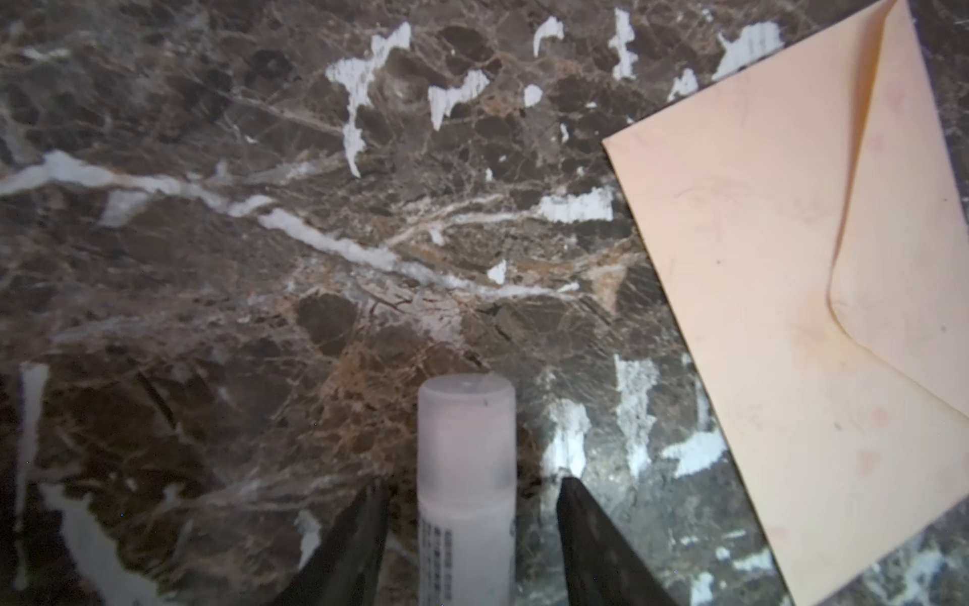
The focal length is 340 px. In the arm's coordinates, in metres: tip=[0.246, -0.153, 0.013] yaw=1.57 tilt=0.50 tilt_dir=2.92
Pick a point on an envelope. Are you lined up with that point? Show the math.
Envelope: at (789, 184)
Where the gripper would land: (468, 498)
Error right in the picture ≈ 0.107 m
Error up in the picture ≈ 0.088 m
Picture right, in the arm's axes = (cos(yaw), sin(yaw)) = (cos(1.57), sin(1.57)) = (0.001, 1.000)
Picture up, in the arm's axes = (-sin(yaw), cos(yaw)) = (-1.000, 0.001)
Move = error right * picture right + error up * picture up = 0.107 * (0.001, 1.000) + 0.088 * (-1.000, 0.001) = (-0.088, 0.107) m
Target = tip + move = (0.246, -0.153) + (-0.088, 0.107) = (0.158, -0.046) m
Length of the move = sqrt((-0.088)^2 + 0.107^2) = 0.139 m
Lined up (within 0.02 m)? 0.139 >= 0.02, so no
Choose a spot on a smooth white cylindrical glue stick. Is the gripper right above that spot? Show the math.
Smooth white cylindrical glue stick: at (486, 499)
Where the gripper would land: (468, 498)
Error right in the picture ≈ 0.002 m
Error up in the picture ≈ 0.010 m
Picture right, in the arm's axes = (cos(yaw), sin(yaw)) = (cos(1.57), sin(1.57)) = (0.001, 1.000)
Picture up, in the arm's axes = (-sin(yaw), cos(yaw)) = (-1.000, 0.001)
Move = error right * picture right + error up * picture up = 0.002 * (0.001, 1.000) + 0.010 * (-1.000, 0.001) = (-0.010, 0.002) m
Target = tip + move = (0.246, -0.153) + (-0.010, 0.002) = (0.236, -0.151) m
Length of the move = sqrt((-0.010)^2 + 0.002^2) = 0.010 m
Lined up (within 0.02 m)? 0.010 < 0.02, so yes
